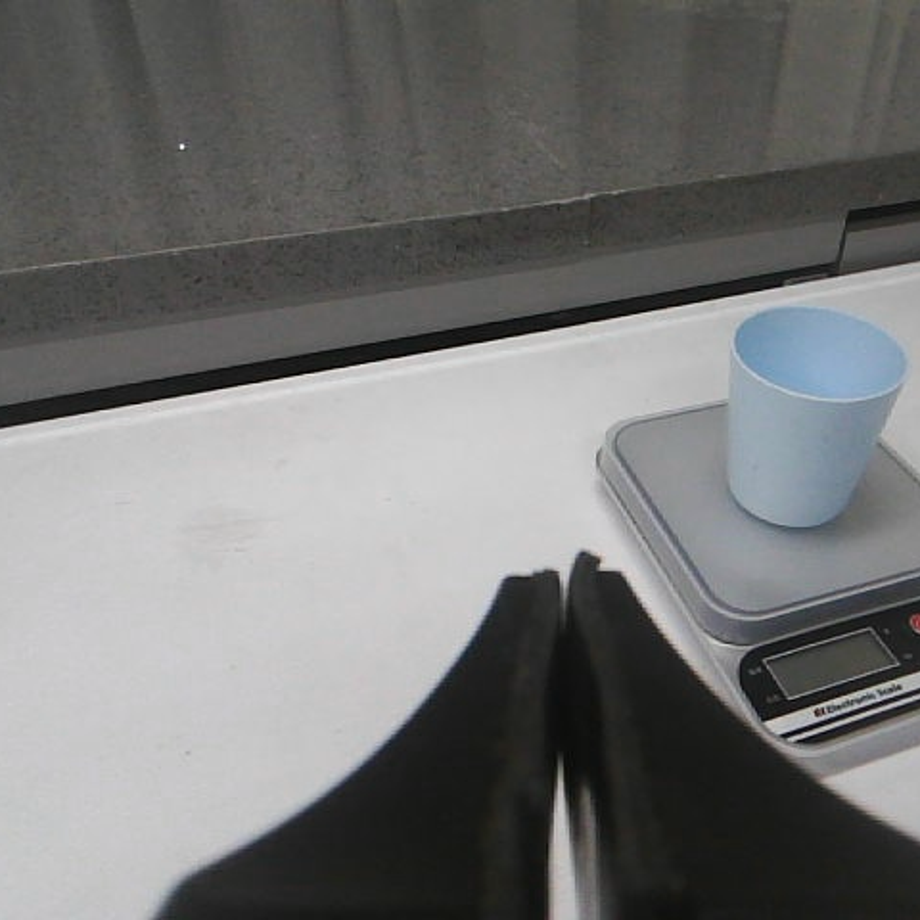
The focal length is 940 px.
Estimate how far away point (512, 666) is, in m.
0.095
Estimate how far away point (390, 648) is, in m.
0.421
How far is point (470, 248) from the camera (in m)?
0.576
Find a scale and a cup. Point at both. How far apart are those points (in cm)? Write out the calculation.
Scale: pixel (863, 637), depth ≈ 40.9 cm
Cup: pixel (817, 374), depth ≈ 44.1 cm
Difference across the image ≈ 11.6 cm
Depth difference = 44.1 - 40.9 = 3.2 cm
Distance = √(difference across the image² + depth difference²) = √(11.6² + 3.2²) = 12.0 cm
